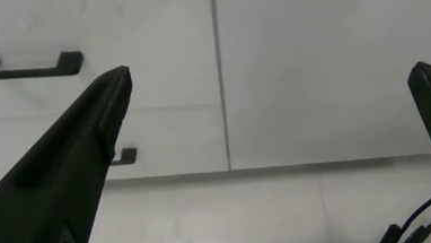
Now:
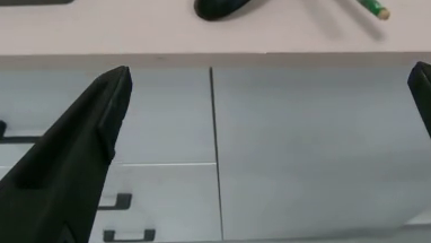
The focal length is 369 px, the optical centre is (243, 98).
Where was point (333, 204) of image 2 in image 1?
[388, 73]
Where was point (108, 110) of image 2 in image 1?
on the gripper
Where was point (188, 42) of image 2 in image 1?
out of view
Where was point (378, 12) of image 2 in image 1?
out of view
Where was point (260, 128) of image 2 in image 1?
out of view
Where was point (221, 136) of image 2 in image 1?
out of view
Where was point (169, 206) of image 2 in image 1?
[147, 85]
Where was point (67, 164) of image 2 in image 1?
on the gripper
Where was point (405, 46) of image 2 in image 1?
out of view
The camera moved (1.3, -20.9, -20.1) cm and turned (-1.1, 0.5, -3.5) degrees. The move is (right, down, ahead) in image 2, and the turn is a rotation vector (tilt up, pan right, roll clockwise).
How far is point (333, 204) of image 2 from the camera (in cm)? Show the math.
Match in image 1: (388, 73)
Lens distortion: small
Corrected for the turn = (388, 73) rotated by (1.1, -0.5, 3.5) degrees = (386, 75)
Parallax in y = 75 - 204 = -129 px
Pixels from centre = 75 - 98 = -23 px
Depth = (focal length × move down - pixels from centre × move ahead) / parallax = (369 × (-20.9) - (-23) × (-20.1)) / (-129) = (-7712.1 - 462.3) / (-129) = -8174.4 / (-129) = 63.4 cm
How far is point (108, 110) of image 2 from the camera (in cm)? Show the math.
Match in image 1: it moves with the camera, so can't triangulate
Depth ≈ 10.6 cm
